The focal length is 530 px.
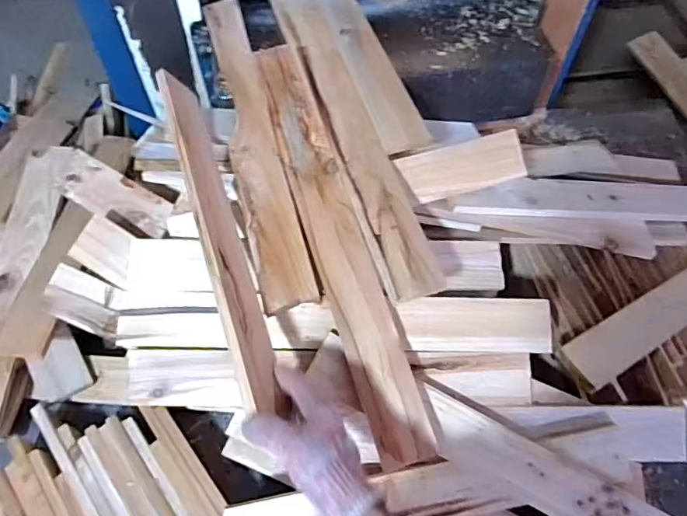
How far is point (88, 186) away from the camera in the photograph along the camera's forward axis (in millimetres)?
753

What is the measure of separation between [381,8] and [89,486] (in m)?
0.831

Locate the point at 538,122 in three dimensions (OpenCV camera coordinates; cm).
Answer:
(40.0, -27.8, 107.8)

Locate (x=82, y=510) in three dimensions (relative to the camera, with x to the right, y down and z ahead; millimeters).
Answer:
(-325, 314, 654)

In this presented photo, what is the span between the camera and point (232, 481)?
2.430 ft

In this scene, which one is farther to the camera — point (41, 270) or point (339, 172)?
point (41, 270)

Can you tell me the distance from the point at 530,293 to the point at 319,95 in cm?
43.7

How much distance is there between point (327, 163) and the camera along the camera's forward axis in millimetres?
695

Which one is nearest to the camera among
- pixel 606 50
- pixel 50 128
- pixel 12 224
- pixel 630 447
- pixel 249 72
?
pixel 630 447

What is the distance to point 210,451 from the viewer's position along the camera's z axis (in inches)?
29.79

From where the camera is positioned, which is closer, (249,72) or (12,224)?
(249,72)

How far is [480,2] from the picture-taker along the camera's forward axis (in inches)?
35.01

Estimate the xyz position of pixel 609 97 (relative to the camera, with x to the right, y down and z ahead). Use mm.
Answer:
(911, -549, 1796)

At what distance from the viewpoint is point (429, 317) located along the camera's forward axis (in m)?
0.669

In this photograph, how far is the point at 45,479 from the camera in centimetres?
67.4

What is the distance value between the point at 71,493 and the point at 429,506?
1.469 ft

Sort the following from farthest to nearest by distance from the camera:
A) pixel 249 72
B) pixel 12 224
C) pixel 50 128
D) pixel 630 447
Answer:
pixel 50 128 > pixel 12 224 > pixel 249 72 > pixel 630 447

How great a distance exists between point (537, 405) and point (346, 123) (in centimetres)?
44.9

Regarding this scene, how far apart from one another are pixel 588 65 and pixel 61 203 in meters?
2.186

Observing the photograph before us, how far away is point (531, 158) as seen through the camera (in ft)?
2.834

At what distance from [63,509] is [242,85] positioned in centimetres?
60.2

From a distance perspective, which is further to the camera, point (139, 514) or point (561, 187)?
point (561, 187)

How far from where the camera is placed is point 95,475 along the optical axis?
2.216 ft
